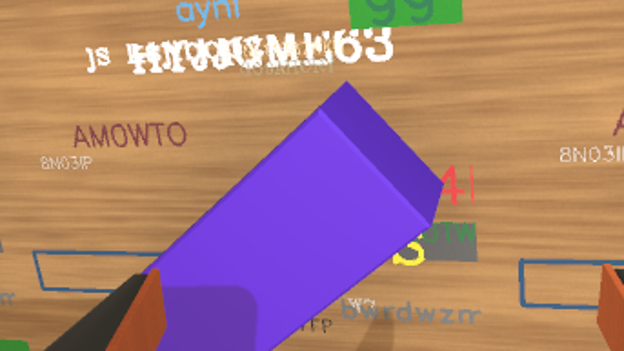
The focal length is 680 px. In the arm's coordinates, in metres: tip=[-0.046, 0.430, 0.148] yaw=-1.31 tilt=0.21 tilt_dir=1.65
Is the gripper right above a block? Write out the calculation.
Block: at (290, 242)
Spot straight below the gripper: (444, 121)
Offset right in the image ~ -0.036 m
Offset up in the image ~ -0.025 m
Image right, in the arm's axes = (cos(yaw), sin(yaw)) = (cos(-1.31), sin(-1.31)) = (0.258, -0.966)
Image up, in the arm's axes = (-sin(yaw), cos(yaw)) = (0.966, 0.258)
Move = offset right * image right + offset up * image up = -0.036 * (0.258, -0.966) + (-0.025) * (0.966, 0.258) = (-0.033, 0.028) m
New position = tip + move = (-0.046, 0.430) + (-0.033, 0.028) = (-0.079, 0.458) m
Distance to move = sqrt((-0.033)**2 + 0.028**2) = 0.043 m
Lined up (within 0.02 m)? 0.043 >= 0.02, so no
